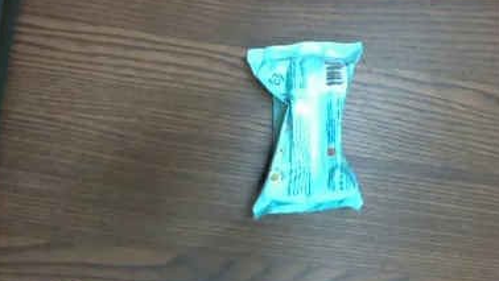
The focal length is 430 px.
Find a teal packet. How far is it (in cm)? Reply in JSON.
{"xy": [305, 70], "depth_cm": 30.3}
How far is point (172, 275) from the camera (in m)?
0.33
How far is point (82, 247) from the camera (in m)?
0.32
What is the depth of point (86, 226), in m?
0.32
